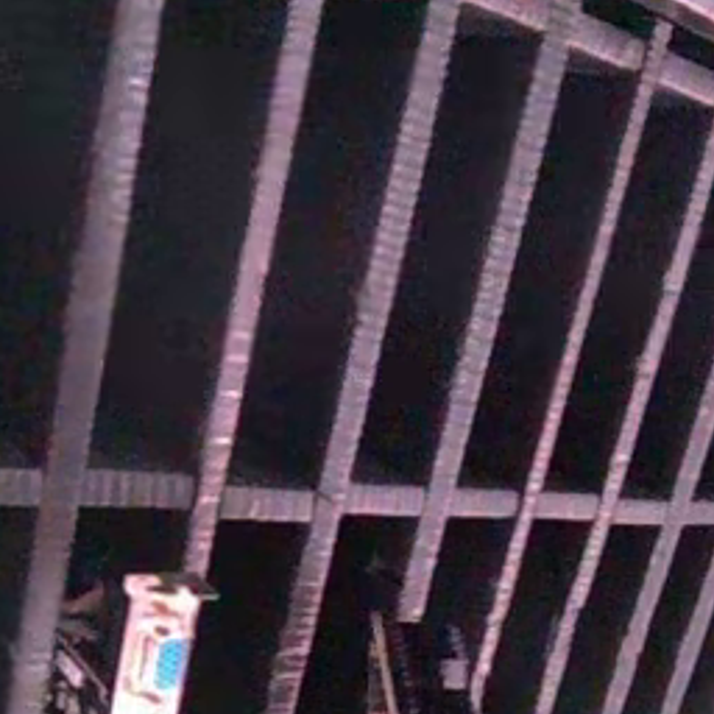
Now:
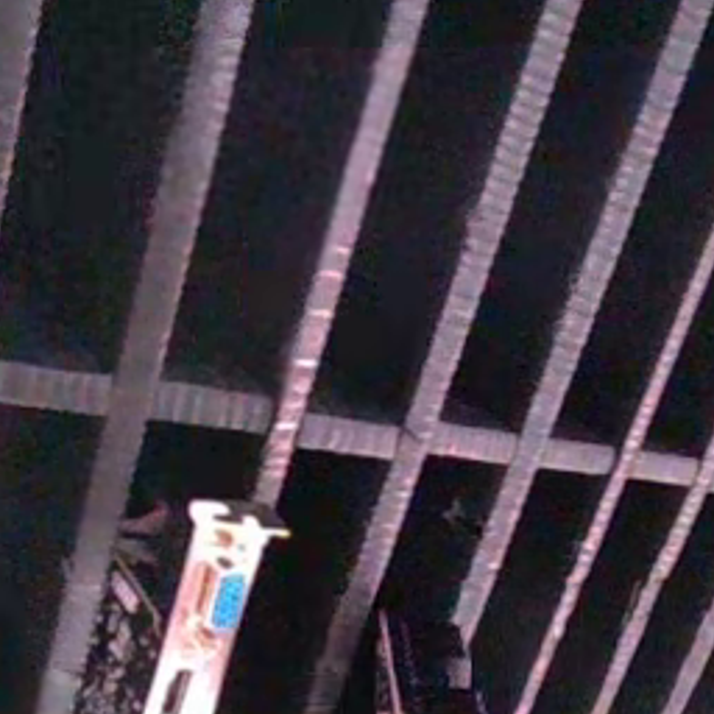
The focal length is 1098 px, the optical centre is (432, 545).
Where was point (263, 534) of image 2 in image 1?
[196, 600]
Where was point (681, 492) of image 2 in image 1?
[586, 526]
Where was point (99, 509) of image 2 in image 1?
[39, 593]
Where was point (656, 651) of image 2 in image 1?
[581, 678]
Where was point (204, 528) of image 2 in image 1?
[140, 600]
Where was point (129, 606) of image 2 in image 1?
[76, 682]
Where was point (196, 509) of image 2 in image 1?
[130, 583]
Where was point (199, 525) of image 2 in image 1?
[134, 598]
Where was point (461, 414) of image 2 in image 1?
[370, 474]
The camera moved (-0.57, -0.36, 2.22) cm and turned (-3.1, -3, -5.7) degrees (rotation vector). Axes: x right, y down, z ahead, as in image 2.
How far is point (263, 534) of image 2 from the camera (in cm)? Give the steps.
Same point in image 1: (196, 600)
Lens distortion: small
Without the rotation = (196, 600) rotated by (3.1, 3, 5.7) degrees = (254, 520)
Parallax in y = 520 - 534 = -14 px
Pixels from centre = 520 - 545 = -25 px
Depth = (focal length · move down - pixels from centre · move ahead) / parallax = (1098 · (-0.36) - (-25) · 2.22) / (-14) = (-395.28 - (-55.5)) / (-14) = -339.78 / (-14) = 24.3 cm
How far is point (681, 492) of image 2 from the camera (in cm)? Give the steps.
Same point in image 1: (586, 526)
Lens distortion: small
Without the rotation = (586, 526) rotated by (3.1, 3, 5.7) degrees = (650, 485)
Parallax in x = 650 - 681 = -31 px
Pixels from centre = 650 - 432 = 218 px
Depth = (focal length · move right - pixels from centre · move ahead) / parallax = (1098 · (-0.57) - 218 · 2.22) / (-31) = (-625.86 - 483.96) / (-31) = -1109.82 / (-31) = 35.8 cm
